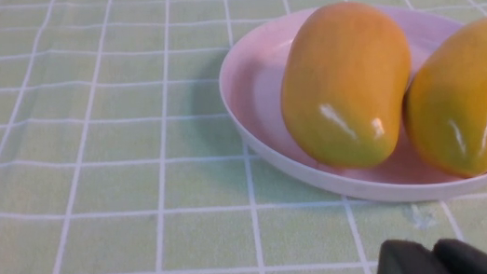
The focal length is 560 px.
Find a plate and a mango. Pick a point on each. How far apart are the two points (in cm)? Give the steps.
Plate: at (252, 67), depth: about 37.7 cm
Mango: at (347, 66), depth: about 28.0 cm
Offset across the image: about 4.2 cm
Depth offset = 37.7 - 28.0 = 9.7 cm
Straight-line distance = sqrt(offset across the image^2 + depth offset^2) = sqrt(4.2^2 + 9.7^2) = 10.6 cm
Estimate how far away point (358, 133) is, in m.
0.26
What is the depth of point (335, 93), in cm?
27.2
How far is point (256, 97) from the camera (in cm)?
35.7
